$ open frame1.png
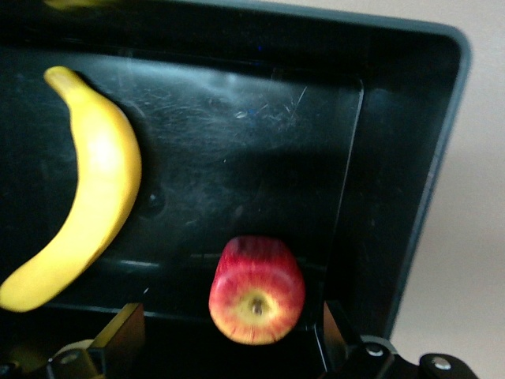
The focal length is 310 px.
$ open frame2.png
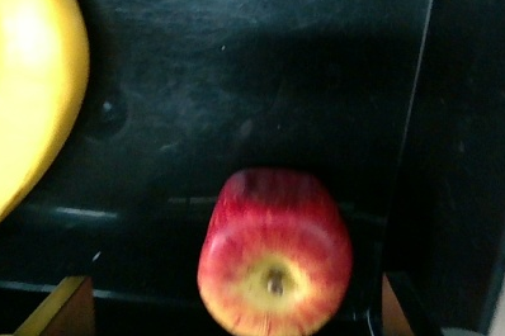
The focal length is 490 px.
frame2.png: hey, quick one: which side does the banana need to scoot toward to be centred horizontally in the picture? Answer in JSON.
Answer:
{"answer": "right"}
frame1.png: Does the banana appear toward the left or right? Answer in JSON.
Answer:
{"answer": "left"}
